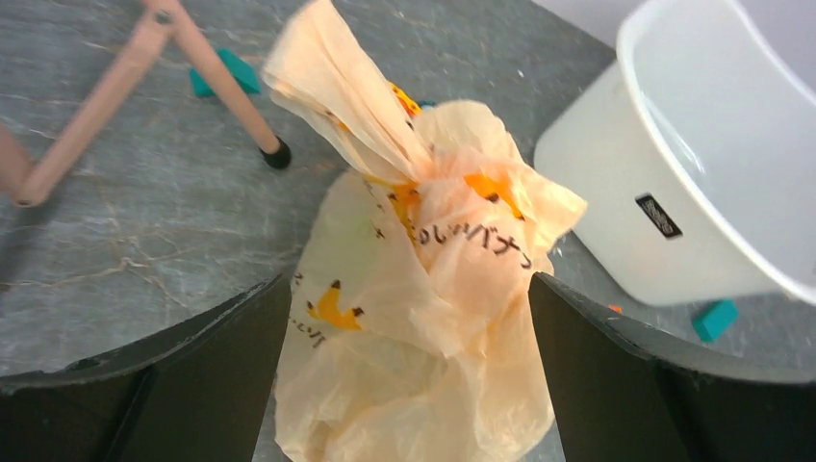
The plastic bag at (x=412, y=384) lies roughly 7.1 centimeters from the fingertips.
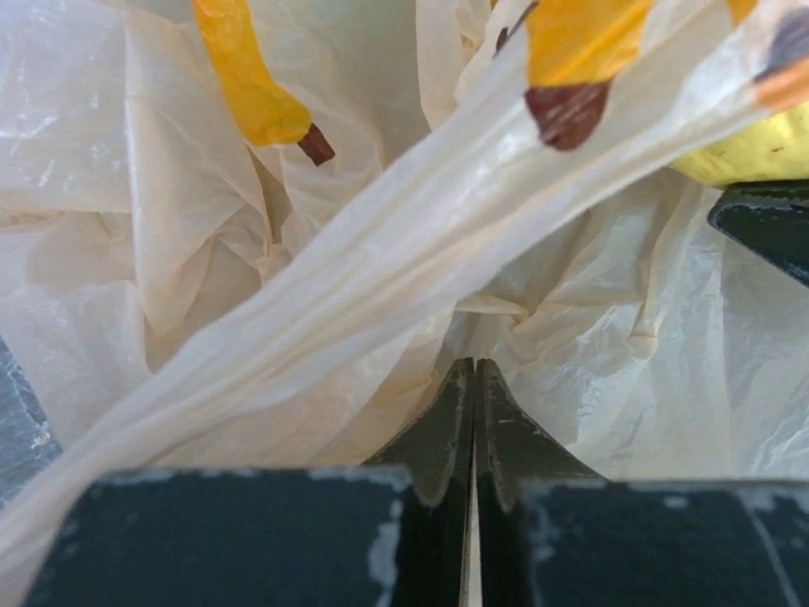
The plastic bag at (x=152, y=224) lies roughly 8.7 centimeters from the fingertips.
